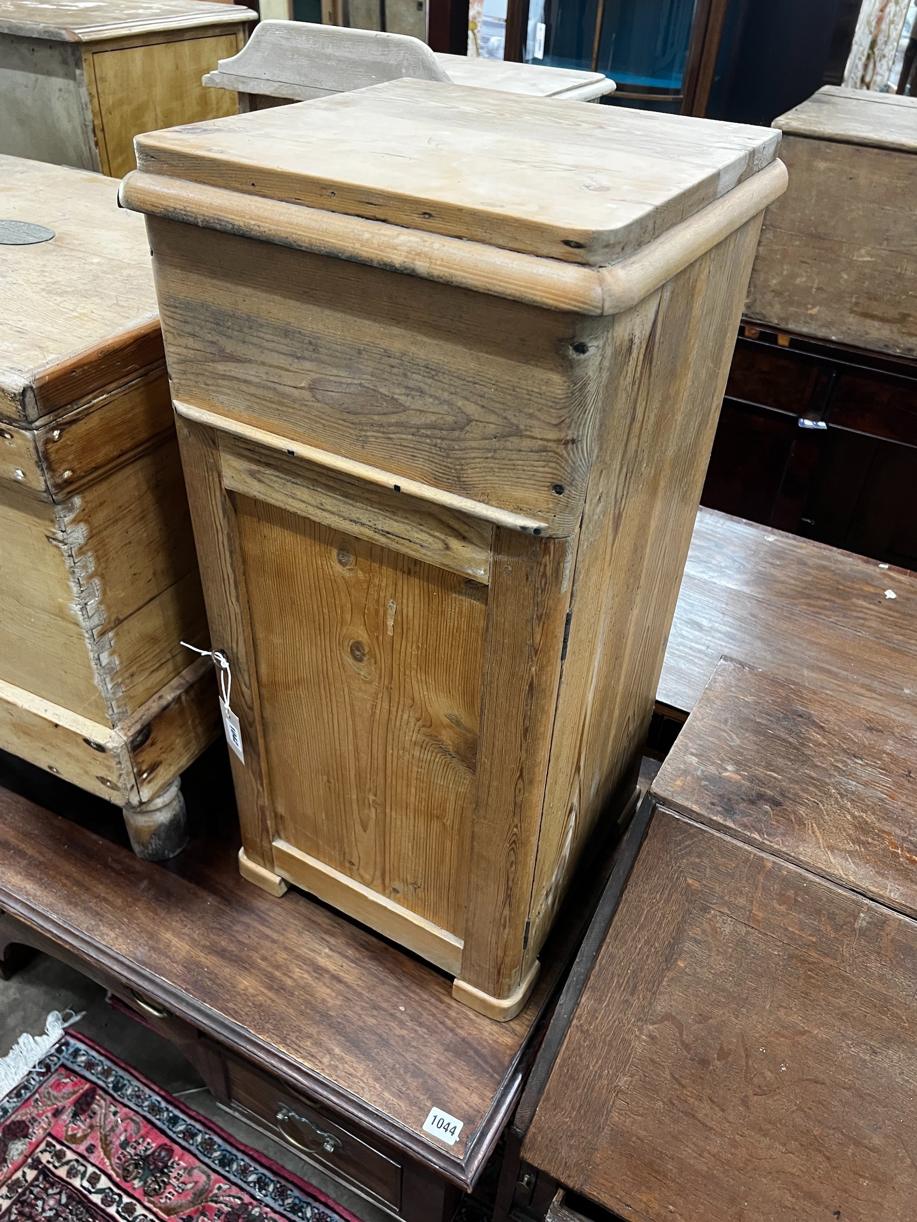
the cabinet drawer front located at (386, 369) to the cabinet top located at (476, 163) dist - 15.8 centimetres.
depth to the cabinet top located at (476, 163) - 84.5 centimetres.
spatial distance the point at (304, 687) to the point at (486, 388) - 38.3 centimetres.
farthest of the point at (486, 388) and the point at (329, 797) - The point at (329, 797).
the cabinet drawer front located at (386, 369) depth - 83.2 centimetres.
